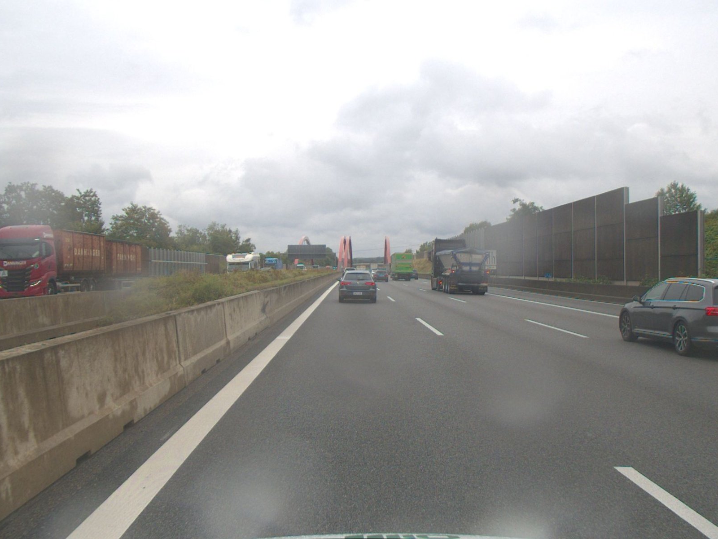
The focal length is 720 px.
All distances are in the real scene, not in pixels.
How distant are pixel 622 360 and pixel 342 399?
6.38m

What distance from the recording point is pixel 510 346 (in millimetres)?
14783

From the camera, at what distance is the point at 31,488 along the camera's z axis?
179 inches

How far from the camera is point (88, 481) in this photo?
5.31 m

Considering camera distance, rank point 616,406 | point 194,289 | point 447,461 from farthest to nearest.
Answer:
point 194,289 > point 616,406 > point 447,461

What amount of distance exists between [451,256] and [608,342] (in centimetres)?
3326

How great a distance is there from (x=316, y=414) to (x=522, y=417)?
2187 mm

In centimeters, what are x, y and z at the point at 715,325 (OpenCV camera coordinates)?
(627, 94, 1272)

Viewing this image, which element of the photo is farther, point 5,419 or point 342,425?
point 342,425

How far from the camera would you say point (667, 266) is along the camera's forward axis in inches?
1460

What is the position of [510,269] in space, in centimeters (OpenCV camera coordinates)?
(1516, 1, 7223)

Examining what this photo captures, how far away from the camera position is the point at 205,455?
6029 mm

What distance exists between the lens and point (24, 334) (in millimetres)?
13839

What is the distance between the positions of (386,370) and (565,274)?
45946 mm

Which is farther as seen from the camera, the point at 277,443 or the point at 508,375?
the point at 508,375

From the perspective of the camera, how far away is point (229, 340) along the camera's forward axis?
12581 mm

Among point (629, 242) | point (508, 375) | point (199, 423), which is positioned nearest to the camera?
point (199, 423)

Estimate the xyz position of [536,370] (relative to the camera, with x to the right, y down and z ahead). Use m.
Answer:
(2.73, 1.48, 11.16)

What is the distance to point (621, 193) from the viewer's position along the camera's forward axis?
42.8 meters

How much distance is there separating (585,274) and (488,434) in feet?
148

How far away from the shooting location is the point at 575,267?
51650 mm

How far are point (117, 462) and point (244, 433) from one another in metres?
1.31

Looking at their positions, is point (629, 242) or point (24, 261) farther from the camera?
point (629, 242)
